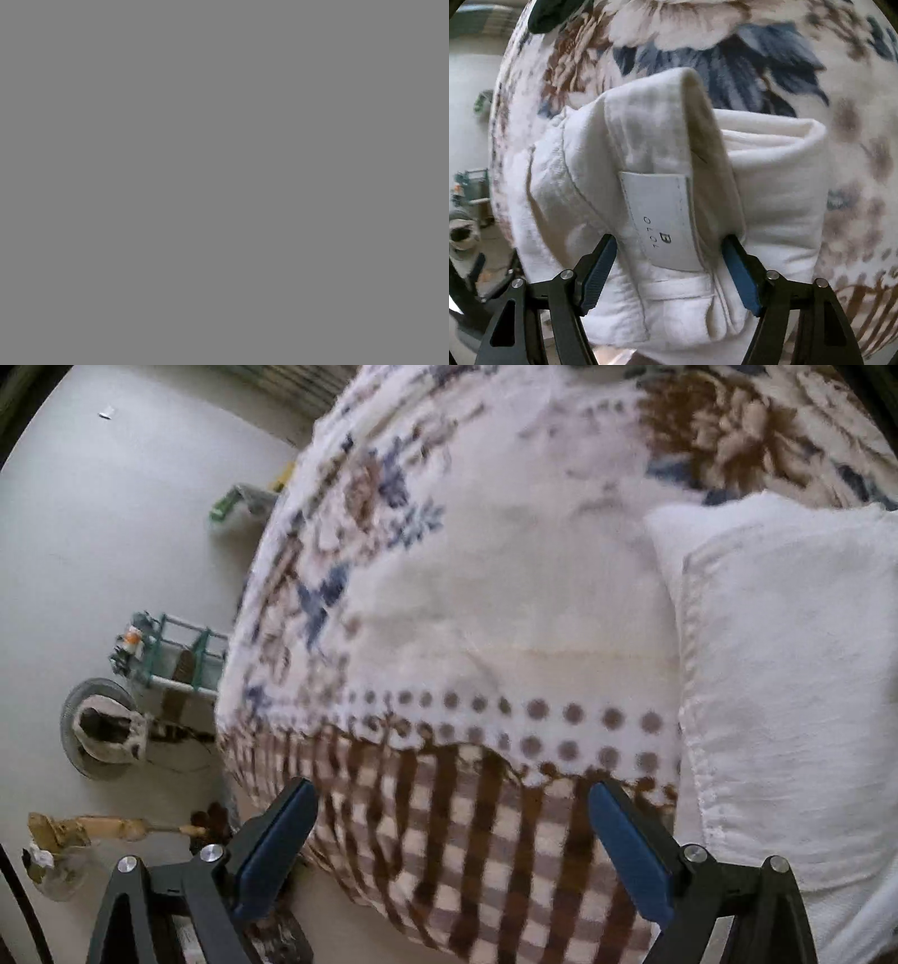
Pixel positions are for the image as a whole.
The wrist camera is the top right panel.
[INFO] the point at <714, 104> range from camera (cm): 12.9
[INFO] the point at <659, 294> depth estimate (cm): 11.6
[INFO] the point at <778, 257> observed depth (cm): 10.5
